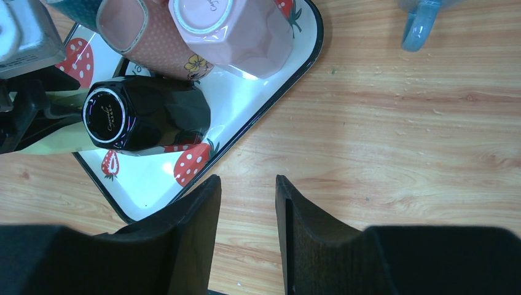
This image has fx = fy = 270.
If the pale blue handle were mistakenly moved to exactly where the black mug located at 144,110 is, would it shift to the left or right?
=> left
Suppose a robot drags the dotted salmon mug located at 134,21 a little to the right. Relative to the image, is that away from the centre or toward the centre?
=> toward the centre
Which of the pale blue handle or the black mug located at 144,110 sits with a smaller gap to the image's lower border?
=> the black mug
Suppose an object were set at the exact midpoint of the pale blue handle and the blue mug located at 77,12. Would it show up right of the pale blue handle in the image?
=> no
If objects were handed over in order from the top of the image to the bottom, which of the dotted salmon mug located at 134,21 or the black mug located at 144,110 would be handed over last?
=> the black mug
